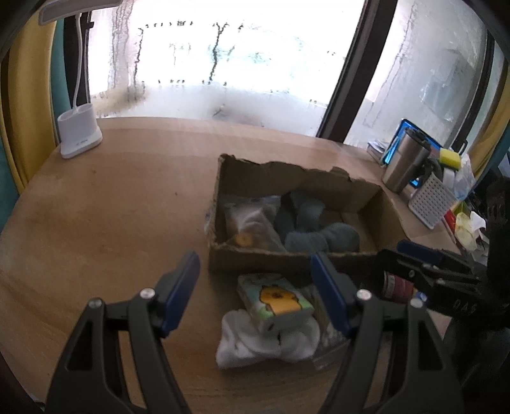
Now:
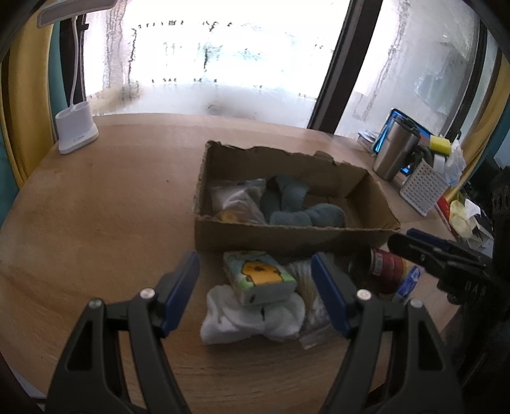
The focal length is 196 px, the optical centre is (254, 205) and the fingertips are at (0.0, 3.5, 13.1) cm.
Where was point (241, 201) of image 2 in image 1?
[257, 223]
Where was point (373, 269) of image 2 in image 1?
[385, 292]
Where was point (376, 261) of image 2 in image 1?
[389, 283]
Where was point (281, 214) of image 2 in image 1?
[297, 235]
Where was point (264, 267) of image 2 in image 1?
[282, 293]
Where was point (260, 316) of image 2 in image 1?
[277, 342]
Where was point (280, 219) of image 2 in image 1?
[296, 241]
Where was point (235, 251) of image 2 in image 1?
[250, 274]
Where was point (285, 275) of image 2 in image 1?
[302, 302]
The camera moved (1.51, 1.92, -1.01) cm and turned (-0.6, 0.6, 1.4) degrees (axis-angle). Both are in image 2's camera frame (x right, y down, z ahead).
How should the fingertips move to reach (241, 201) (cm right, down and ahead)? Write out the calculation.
In image 1: (257, 223)
Lens distortion: small
With the camera's turn undone = (257, 223) rotated by (0.6, -0.6, -1.4) degrees = (255, 221)
Disparity in y = 221 - 201 = 20 px
Pixels from centre = 221 - 205 = 16 px
Depth = (focal length · move down - pixels from centre · move ahead) / disparity = (196 · 1.92 - 16 · (-1.01)) / 20 = (376.32 - (-16.16)) / 20 = 392.48 / 20 = 19.6 cm
Right of the camera = (x - centre x) · depth / focal length = (241 - 254) · 19.6 / 196 = -1.3 cm
Down from the camera = (y - centre y) · depth / focal length = (201 - 205) · 19.6 / 196 = -0.4 cm
Offset = (right, down, depth) - fingertips = (-1.3, -0.4, 19.6) - (0.0, 3.5, 13.1) = (-1.3, -3.9, 6.5) cm
If I closed now, would that point be between the fingertips? no
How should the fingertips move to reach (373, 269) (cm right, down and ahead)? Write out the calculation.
In image 1: (385, 292)
Lens distortion: too large to triangulate
Estimated depth ≈ 17.9 cm
Right of the camera ≈ 13.1 cm
Down from the camera ≈ 7.2 cm
Offset = (right, down, depth) - fingertips = (13.1, 7.2, 17.9) - (0.0, 3.5, 13.1) = (13.1, 3.7, 4.8) cm
If I closed now, would that point be between the fingertips? no
